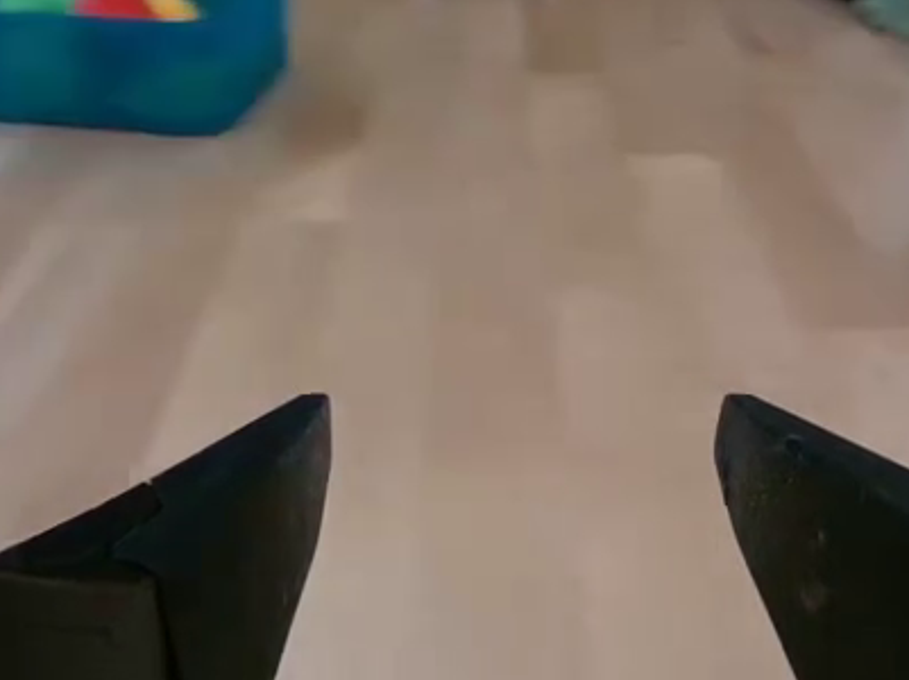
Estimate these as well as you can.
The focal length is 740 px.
How much should the hand move in the plane normal to the approach direction to point right at the blue tupperware?
You'd go 228 mm to the left and 40 mm up.
How far does the blue tupperware lie from the point of view of this shot?
The camera is 383 mm from the blue tupperware.
